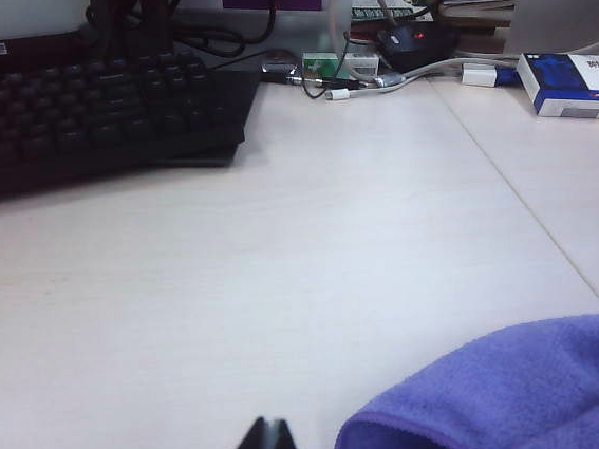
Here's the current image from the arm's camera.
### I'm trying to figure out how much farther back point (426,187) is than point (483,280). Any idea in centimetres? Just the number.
9.0

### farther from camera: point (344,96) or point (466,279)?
point (344,96)

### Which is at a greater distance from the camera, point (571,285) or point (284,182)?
point (284,182)

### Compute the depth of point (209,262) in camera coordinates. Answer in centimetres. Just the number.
31.6

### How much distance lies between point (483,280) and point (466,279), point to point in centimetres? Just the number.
1.1

